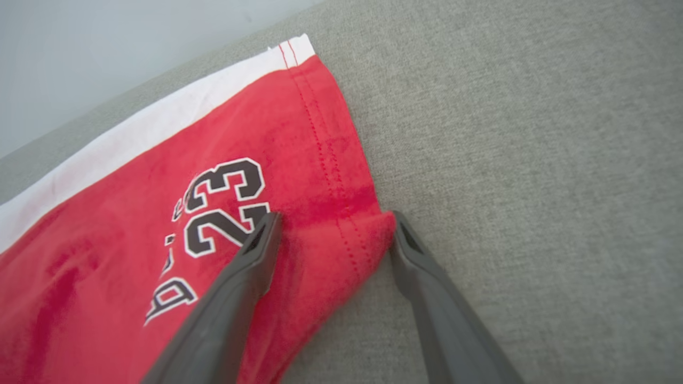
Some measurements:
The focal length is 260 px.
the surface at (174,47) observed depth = 32.7 cm
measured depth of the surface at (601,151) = 8.0 cm
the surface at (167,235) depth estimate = 11.1 cm
